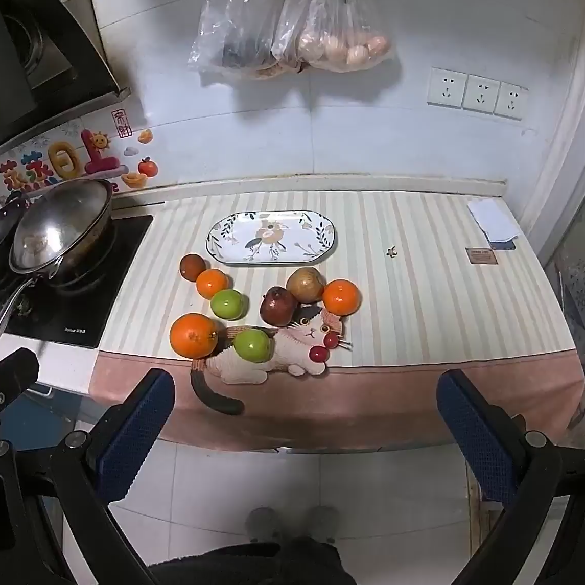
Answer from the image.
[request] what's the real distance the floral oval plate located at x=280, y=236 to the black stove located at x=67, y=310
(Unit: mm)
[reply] 549
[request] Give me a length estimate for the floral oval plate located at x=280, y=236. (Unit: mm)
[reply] 282
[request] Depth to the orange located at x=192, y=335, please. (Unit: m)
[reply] 0.482
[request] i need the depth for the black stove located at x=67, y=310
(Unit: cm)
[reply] 59.6
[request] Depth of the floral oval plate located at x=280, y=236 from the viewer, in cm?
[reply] 69.2
